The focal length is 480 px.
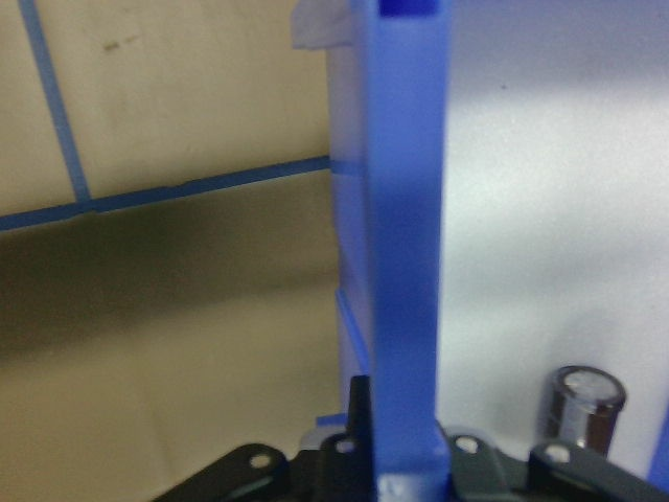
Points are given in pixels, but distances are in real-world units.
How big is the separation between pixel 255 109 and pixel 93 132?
108 millimetres

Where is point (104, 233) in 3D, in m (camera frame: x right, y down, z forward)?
(-0.164, -0.012, 0.337)

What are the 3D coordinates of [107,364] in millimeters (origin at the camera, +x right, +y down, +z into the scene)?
(-171, 83, 356)

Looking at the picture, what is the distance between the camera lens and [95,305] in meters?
0.35

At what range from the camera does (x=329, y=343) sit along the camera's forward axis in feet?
1.25

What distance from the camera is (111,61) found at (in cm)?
31.6

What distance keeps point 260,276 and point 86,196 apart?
0.13 meters

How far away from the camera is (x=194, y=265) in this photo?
351 millimetres

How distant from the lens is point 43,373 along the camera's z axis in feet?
1.15

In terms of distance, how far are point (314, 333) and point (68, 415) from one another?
0.19 m

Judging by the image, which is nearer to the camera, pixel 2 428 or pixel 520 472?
pixel 520 472

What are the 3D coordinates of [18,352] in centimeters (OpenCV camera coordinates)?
(-22.9, 7.2, 34.4)

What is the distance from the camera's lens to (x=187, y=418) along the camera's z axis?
37.6 centimetres

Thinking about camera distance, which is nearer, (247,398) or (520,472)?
(520,472)

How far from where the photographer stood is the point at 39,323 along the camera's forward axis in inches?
13.49

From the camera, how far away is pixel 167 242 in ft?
1.13

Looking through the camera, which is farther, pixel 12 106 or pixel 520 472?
pixel 12 106

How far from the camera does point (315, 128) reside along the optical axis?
13.61 inches

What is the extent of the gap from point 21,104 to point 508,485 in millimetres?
352

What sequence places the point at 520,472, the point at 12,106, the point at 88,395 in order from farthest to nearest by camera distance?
the point at 88,395, the point at 12,106, the point at 520,472

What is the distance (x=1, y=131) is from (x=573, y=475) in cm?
36.5

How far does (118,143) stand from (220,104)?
2.88 inches

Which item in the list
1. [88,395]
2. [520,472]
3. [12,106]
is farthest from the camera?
[88,395]
